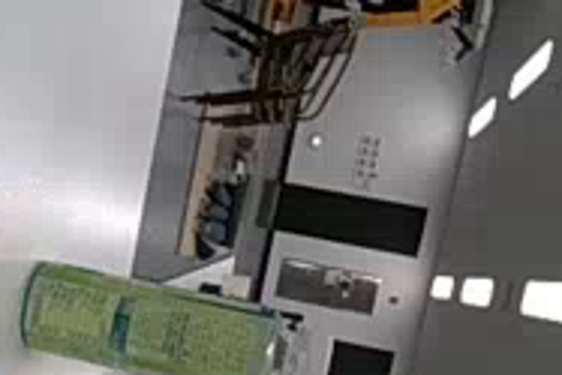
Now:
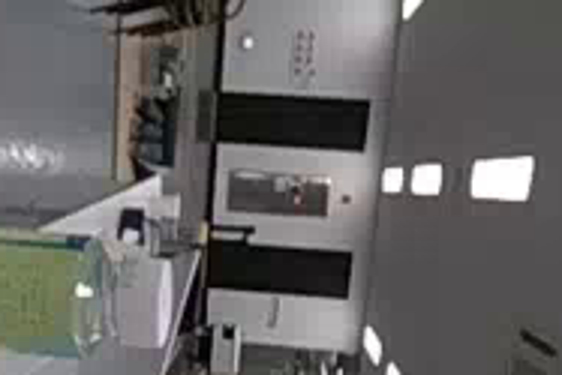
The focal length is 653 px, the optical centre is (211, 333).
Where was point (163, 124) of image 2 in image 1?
[229, 207]
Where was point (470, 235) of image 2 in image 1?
[516, 352]
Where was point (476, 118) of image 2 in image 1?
[533, 239]
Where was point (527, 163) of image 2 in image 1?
out of view
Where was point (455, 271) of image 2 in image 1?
out of view
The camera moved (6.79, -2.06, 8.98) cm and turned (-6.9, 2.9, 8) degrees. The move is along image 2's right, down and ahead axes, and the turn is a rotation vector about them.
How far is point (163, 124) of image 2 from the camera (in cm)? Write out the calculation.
Same point in image 1: (229, 207)
Lens distortion: small
Corrected for the turn = (229, 207) rotated by (6.9, -2.9, -8) degrees = (172, 124)
Parallax in x = 172 - 163 = 9 px, too small to triangulate
Depth ≈ 500.7 cm
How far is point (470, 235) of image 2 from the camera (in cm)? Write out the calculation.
Same point in image 1: (516, 352)
Lens distortion: small
Corrected for the turn = (516, 352) rotated by (6.9, -2.9, -8) degrees = (473, 234)
Parallax in x = 473 - 470 = 3 px, too small to triangulate
Depth ≈ 567.7 cm
